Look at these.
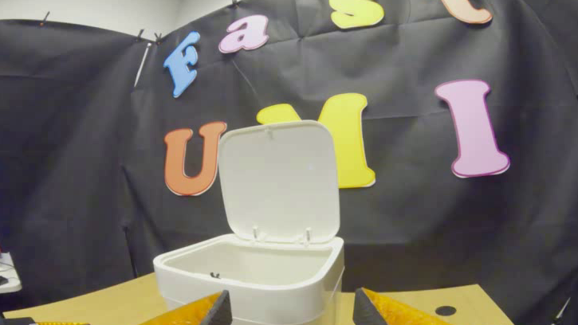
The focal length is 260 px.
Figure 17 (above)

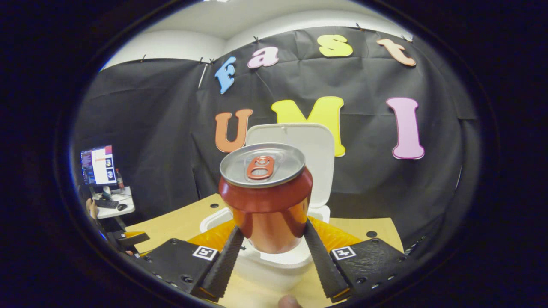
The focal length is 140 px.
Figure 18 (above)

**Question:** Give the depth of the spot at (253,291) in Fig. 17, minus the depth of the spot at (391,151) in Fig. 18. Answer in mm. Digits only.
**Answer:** -229

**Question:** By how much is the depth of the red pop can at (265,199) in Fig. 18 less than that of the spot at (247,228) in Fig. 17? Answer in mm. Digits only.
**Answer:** 328

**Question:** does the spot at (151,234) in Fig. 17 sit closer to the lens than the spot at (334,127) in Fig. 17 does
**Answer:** no

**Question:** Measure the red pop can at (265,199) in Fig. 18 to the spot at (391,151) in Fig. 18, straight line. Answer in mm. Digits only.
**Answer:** 596

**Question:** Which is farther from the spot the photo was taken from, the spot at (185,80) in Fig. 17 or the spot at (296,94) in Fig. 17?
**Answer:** spot at (185,80) in Fig. 17

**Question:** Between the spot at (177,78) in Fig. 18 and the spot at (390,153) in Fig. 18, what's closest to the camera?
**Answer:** spot at (390,153) in Fig. 18

